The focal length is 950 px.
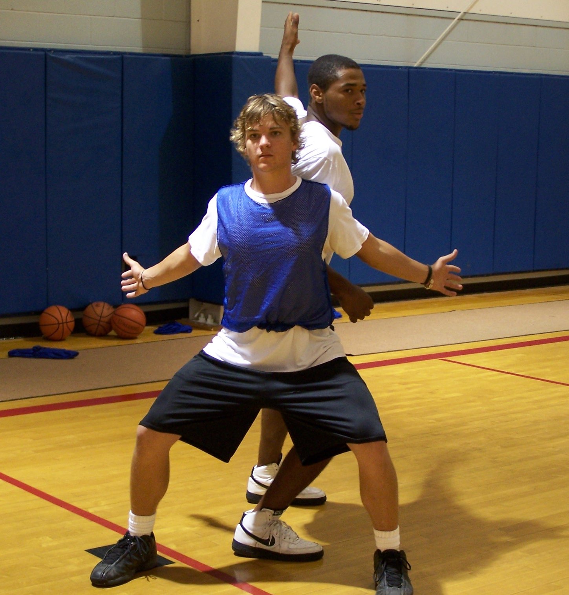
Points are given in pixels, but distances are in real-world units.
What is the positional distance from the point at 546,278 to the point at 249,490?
24.8ft

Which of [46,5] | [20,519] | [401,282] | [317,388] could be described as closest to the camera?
[317,388]

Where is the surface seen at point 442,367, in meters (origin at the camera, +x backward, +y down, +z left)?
(-6.48, 0.48, -1.08)

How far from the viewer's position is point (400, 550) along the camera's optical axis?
3.05 meters

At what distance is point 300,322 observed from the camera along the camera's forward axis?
3.07 meters

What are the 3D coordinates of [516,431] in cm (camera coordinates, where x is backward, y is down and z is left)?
(-497, 70, -121)

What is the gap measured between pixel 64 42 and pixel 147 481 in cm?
534

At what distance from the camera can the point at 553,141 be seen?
1030cm

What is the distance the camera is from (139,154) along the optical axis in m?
7.75

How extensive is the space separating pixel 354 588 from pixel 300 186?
1.32 meters

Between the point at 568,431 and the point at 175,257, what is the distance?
273 centimetres

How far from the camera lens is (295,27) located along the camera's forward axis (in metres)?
4.29

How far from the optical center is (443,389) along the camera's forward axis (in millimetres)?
5879

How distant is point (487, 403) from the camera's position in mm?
5551

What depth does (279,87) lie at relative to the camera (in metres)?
4.12

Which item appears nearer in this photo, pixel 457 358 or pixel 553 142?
pixel 457 358

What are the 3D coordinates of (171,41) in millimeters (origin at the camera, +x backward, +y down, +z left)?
(-8078, -2176, 965)

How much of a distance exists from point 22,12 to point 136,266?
473cm

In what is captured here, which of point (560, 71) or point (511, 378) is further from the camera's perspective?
point (560, 71)

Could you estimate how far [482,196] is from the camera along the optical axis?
9.78 m

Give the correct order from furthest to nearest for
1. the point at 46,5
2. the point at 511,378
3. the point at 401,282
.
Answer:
1. the point at 401,282
2. the point at 46,5
3. the point at 511,378

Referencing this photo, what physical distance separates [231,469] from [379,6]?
6340 mm

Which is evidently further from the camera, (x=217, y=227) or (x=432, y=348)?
(x=432, y=348)
